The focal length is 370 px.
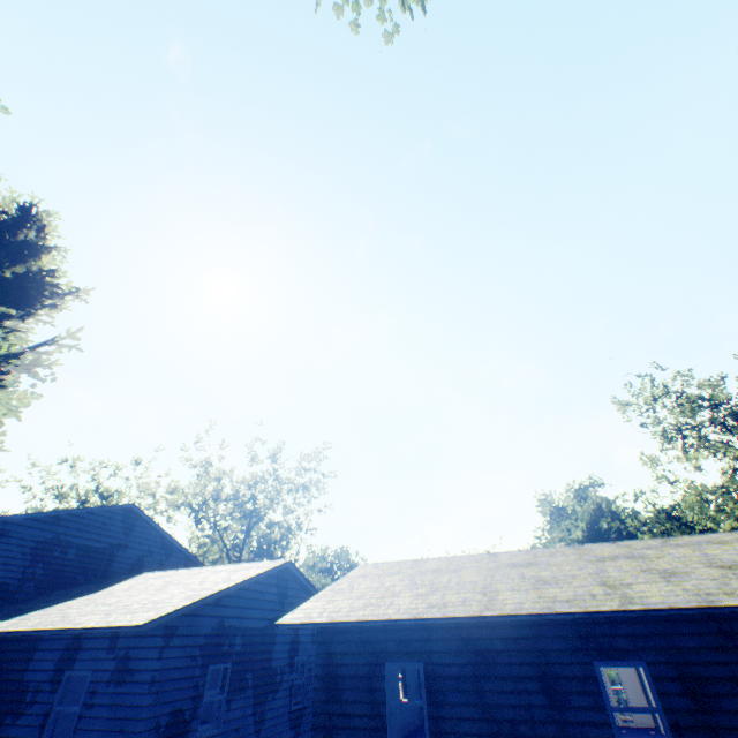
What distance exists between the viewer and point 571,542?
63.2m

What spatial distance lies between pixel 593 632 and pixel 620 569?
2487 mm

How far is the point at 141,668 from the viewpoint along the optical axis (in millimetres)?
9547

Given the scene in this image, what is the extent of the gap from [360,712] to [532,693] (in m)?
4.28

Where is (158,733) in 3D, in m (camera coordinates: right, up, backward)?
(-5.23, -9.07, -9.17)

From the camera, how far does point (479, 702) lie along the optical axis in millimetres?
8711

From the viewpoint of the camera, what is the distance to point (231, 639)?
12.0 meters

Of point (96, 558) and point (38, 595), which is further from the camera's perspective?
point (96, 558)

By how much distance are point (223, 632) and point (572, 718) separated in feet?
32.2

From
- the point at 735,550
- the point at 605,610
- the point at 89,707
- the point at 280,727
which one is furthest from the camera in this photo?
the point at 280,727

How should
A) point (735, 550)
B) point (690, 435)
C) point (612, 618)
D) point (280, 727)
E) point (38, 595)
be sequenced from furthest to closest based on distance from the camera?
point (690, 435)
point (38, 595)
point (280, 727)
point (735, 550)
point (612, 618)

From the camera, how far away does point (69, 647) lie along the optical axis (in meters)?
10.6

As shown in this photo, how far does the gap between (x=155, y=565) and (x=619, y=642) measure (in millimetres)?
22126

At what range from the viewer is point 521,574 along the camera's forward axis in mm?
11141

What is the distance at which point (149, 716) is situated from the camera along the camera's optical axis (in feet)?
29.7

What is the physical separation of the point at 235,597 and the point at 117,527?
1092cm

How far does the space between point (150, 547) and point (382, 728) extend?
56.4 ft

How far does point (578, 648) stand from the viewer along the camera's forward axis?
8.60 metres

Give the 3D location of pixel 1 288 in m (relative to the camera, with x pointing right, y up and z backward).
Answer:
(-9.12, 1.99, -9.16)

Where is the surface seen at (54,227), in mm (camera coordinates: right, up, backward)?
(-10245, 4606, -12031)

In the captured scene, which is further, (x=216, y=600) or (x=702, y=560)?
(x=216, y=600)

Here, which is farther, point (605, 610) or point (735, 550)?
point (735, 550)

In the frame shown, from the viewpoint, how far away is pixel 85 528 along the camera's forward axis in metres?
17.8
